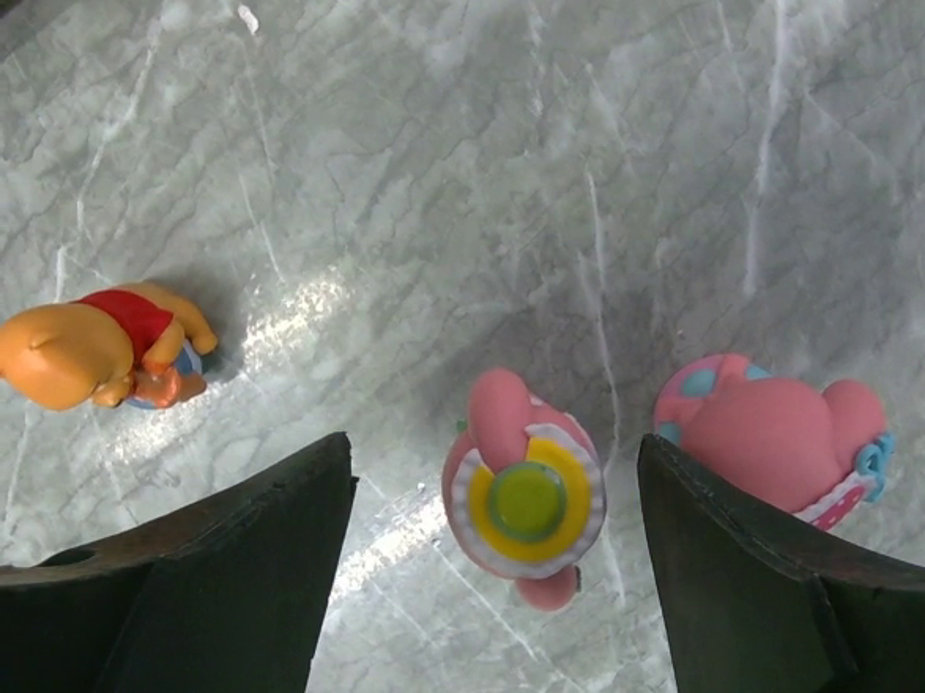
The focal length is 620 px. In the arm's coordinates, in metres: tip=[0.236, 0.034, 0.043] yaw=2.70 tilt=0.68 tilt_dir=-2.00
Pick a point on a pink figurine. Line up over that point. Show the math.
Pink figurine: at (523, 492)
Spot straight below the gripper: (494, 451)
Gap right in the image ≈ 0.008 m
Gap up in the image ≈ -0.002 m
Image right, in the arm's axes = (cos(yaw), sin(yaw)) = (cos(2.70), sin(2.70)) = (-0.904, 0.427)
Image up, in the arm's axes = (-sin(yaw), cos(yaw)) = (-0.427, -0.904)
Move = gap right × image right + gap up × image up = 0.008 × (-0.904, 0.427) + (-0.002) × (-0.427, -0.904) = (-0.006, 0.005) m
Target = tip + move = (0.236, 0.034) + (-0.006, 0.005) = (0.230, 0.039) m
Distance to move = √((-0.006)² + 0.005²) = 0.008 m
Lined up before moving (within 0.02 m)? 0.008 < 0.02, so yes
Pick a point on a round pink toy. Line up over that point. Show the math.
Round pink toy: at (810, 452)
Spot straight below the gripper: (494, 451)
Gap right in the image ≈ 0.068 m
Gap up in the image ≈ 0.006 m
Image right, in the arm's axes = (cos(yaw), sin(yaw)) = (cos(2.70), sin(2.70)) = (-0.904, 0.427)
Image up, in the arm's axes = (-sin(yaw), cos(yaw)) = (-0.427, -0.904)
Move = gap right × image right + gap up × image up = 0.068 × (-0.904, 0.427) + 0.006 × (-0.427, -0.904) = (-0.064, 0.024) m
Target = tip + move = (0.236, 0.034) + (-0.064, 0.024) = (0.172, 0.058) m
Distance to move = √((-0.064)² + 0.024²) = 0.068 m
Lined up before moving (within 0.02 m)? 0.068 ≥ 0.02, so no
